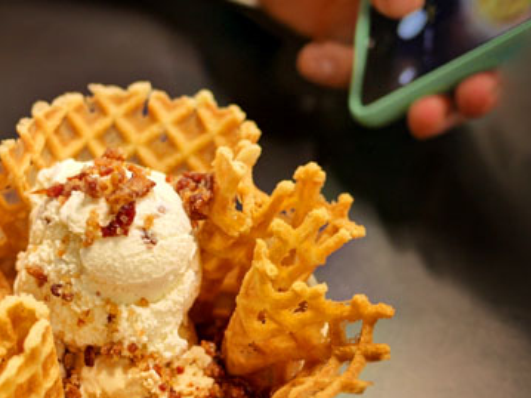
A gripper closing on the ice cream scoop at (111, 264) needs an opening of about 6 cm.
